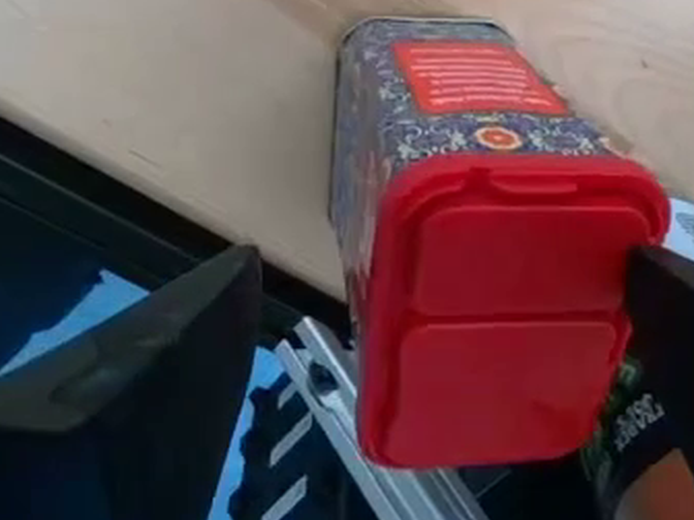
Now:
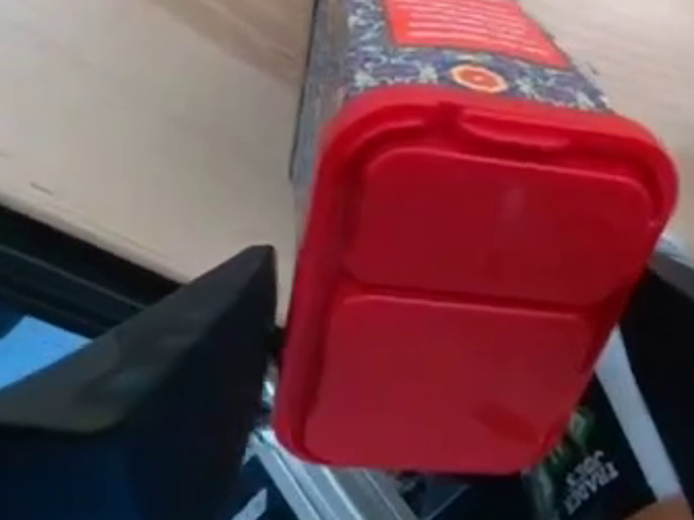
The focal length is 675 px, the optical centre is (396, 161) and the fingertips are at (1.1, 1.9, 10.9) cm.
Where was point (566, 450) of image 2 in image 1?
[618, 396]
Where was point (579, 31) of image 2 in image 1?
[631, 28]
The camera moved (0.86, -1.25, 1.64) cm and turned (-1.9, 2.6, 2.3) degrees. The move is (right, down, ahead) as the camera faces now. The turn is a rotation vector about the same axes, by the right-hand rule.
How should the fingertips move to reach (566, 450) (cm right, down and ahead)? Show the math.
Same point in image 1: (618, 396)
Lens distortion: small
Corrected for the turn = (618, 396) rotated by (1.9, -2.6, -2.3) degrees = (591, 360)
Parallax in y = 360 - 450 = -90 px
Pixels from centre = 360 - 161 = 199 px
Depth = (focal length * move down - pixels from centre * move ahead) / parallax = (675 * (-1.25) - 199 * 1.64) / (-90) = (-843.75 - 326.36) / (-90) = -1170.11 / (-90) = 13.0 cm
Right of the camera = (x - centre x) * depth / focal length = (566 - 396) * 13.0 / 675 = 3.3 cm
Down from the camera = (y - centre y) * depth / focal length = (450 - 161) * 13.0 / 675 = 5.6 cm
Offset = (right, down, depth) - fingertips = (3.3, 5.6, 13.0) - (1.1, 1.9, 10.9) = (2.2, 3.7, 2.1) cm
Would the fingertips close on that exact spot? no
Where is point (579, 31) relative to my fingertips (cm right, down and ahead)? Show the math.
Same point in image 1: (631, 28)
Lens distortion: small
Corrected for the turn = (631, 28) rotated by (1.9, -2.6, -2.3) degrees = (593, -2)
Parallax in y = -2 - 31 = -33 px
Pixels from centre = -2 - 161 = -163 px
Depth = (focal length * move down - pixels from centre * move ahead) / parallax = (675 * (-1.25) - (-163) * 1.64) / (-33) = (-843.75 - (-267.32)) / (-33) = -576.43 / (-33) = 17.5 cm
Right of the camera = (x - centre x) * depth / focal length = (579 - 396) * 17.5 / 675 = 4.7 cm
Down from the camera = (y - centre y) * depth / focal length = (31 - 161) * 17.5 / 675 = -3.4 cm
Offset = (right, down, depth) - fingertips = (4.7, -3.4, 17.5) - (1.1, 1.9, 10.9) = (3.6, -5.3, 6.6) cm
Would the fingertips close on that exact spot? no
